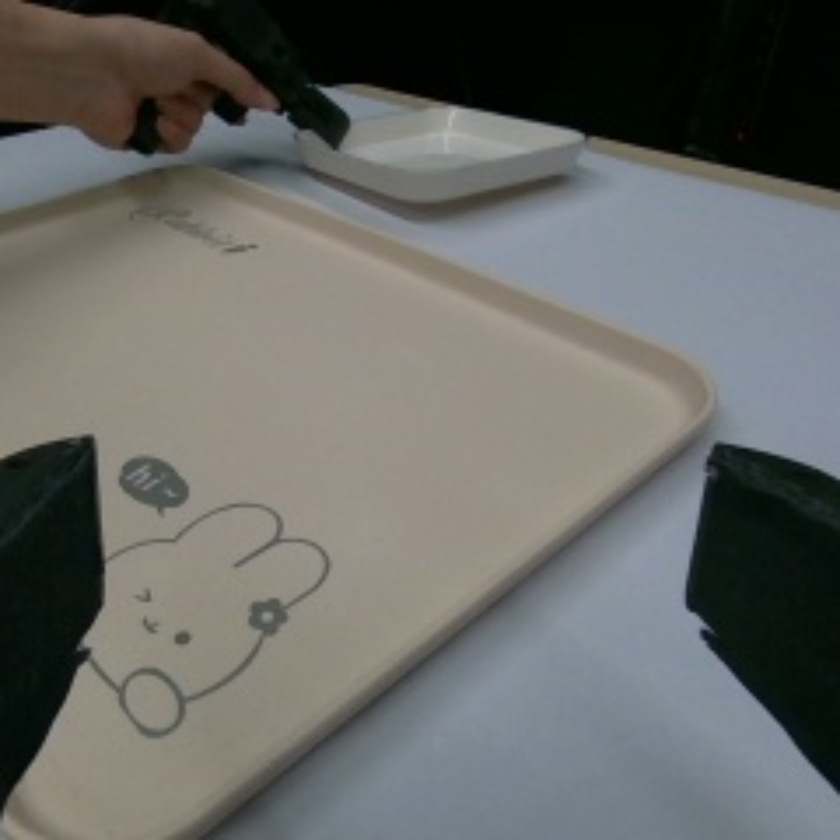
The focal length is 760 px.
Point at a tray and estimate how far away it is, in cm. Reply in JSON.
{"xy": [467, 141], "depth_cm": 55.2}
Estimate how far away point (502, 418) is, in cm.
27.9
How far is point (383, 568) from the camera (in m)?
0.223
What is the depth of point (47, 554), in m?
0.081
